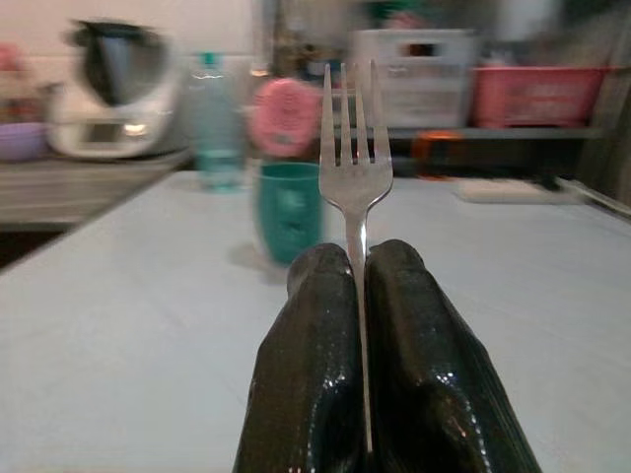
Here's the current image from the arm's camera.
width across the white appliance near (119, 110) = 314 millimetres
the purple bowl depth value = 901 millimetres
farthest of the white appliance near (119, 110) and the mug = The white appliance
